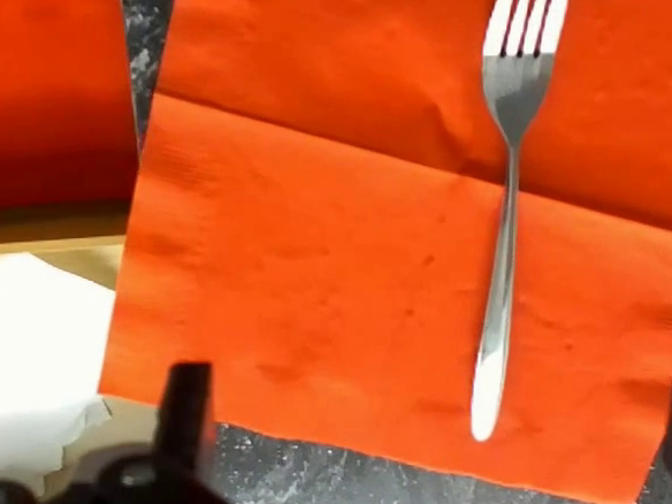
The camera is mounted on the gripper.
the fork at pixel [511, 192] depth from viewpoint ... 0.329 m
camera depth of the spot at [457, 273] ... 0.341 m
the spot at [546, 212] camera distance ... 0.336 m
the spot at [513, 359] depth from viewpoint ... 0.353 m
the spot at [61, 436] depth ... 0.512 m
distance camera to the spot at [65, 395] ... 0.503 m
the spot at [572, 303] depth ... 0.349 m
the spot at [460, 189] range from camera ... 0.331 m
